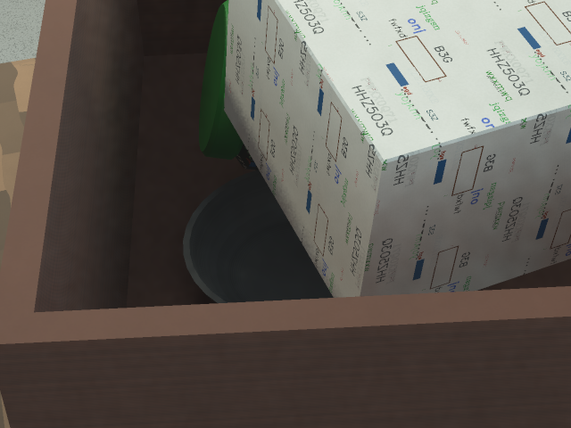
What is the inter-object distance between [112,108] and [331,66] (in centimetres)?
18.6

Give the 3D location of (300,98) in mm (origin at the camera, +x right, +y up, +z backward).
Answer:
(5, 40, -486)

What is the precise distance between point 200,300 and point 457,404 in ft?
0.775

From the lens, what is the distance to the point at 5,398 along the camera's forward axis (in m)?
0.413

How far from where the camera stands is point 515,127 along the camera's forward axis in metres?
0.451

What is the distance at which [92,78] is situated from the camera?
0.559 metres

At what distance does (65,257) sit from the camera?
18.46 inches

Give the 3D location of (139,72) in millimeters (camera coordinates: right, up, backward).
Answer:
(-79, 76, -751)

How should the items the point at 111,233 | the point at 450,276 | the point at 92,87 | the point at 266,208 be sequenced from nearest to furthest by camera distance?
the point at 450,276
the point at 92,87
the point at 111,233
the point at 266,208

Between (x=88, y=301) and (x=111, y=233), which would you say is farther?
(x=111, y=233)

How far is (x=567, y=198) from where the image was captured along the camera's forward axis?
0.498m

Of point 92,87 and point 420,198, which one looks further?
point 92,87

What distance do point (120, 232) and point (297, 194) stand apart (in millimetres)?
139

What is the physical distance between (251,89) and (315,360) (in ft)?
0.515

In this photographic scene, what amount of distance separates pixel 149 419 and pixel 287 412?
0.138 ft

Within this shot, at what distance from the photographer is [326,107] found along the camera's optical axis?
1.525 ft

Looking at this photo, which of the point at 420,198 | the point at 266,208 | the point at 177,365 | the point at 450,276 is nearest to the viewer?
the point at 177,365

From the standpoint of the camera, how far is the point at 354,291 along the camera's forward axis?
1.607 feet

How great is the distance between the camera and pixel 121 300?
621 mm

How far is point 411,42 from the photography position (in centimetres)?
47.1

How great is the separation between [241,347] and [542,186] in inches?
5.53

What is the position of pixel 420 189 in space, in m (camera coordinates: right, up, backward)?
(0.044, 0.008, -0.454)

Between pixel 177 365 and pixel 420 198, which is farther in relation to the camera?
pixel 420 198
